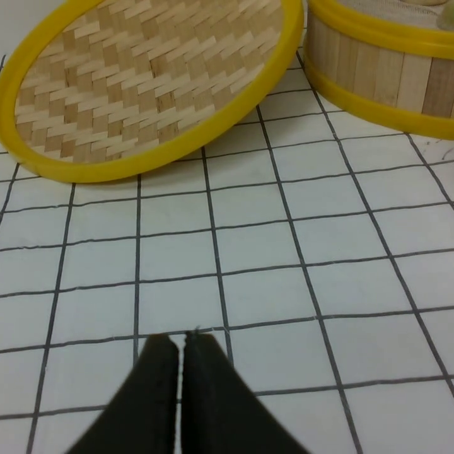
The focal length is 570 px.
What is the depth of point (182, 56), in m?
0.462
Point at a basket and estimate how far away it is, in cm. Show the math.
Location: (398, 82)
Opposite edges: (426, 135), (443, 30)
Apparent size = √((443 - 426)² + (135 - 30)²) = 106 px
Physical size ≈ 7.3 cm
Depth = focal length · physical size / apparent size = 570 · 7.3 / 106 = 39.3 cm
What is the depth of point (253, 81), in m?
0.377
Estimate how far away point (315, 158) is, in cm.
40.0
